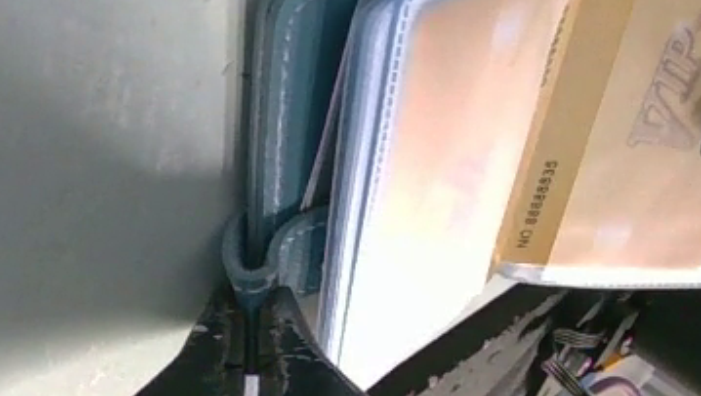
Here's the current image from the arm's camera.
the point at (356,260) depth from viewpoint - 14.6 cm.
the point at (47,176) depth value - 10.0 cm.
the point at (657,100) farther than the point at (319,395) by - 8.6 cm.
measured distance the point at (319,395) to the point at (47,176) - 4.2 cm.
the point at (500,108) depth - 15.9 cm.
